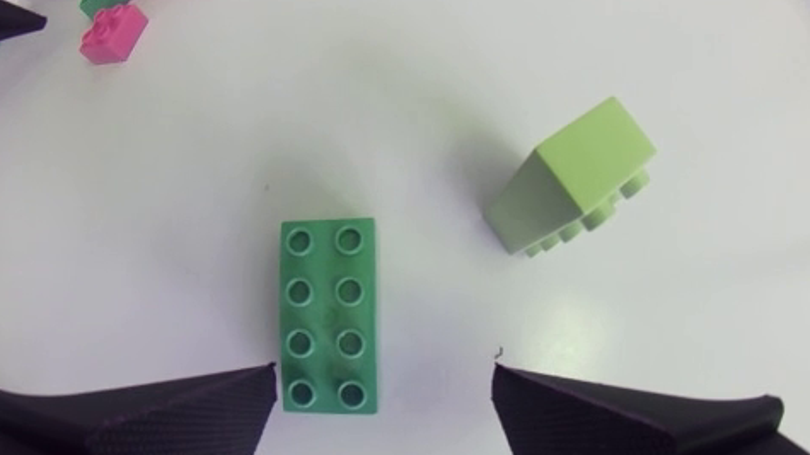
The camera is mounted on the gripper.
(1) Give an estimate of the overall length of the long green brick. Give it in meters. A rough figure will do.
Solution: 0.06
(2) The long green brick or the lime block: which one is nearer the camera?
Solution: lime block
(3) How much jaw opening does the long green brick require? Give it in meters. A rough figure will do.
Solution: 0.03
